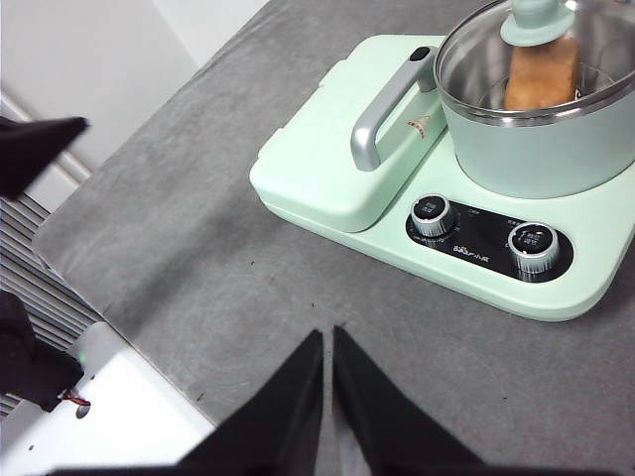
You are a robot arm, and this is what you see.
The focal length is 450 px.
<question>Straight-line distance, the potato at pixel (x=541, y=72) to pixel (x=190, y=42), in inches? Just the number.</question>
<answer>56</answer>
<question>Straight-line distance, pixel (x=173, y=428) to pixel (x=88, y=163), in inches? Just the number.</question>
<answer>49</answer>
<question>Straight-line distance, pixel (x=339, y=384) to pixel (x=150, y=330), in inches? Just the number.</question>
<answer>19</answer>
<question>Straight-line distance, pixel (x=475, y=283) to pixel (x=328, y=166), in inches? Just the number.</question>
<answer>7</answer>
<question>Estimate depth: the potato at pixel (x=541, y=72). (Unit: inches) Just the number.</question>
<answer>13</answer>
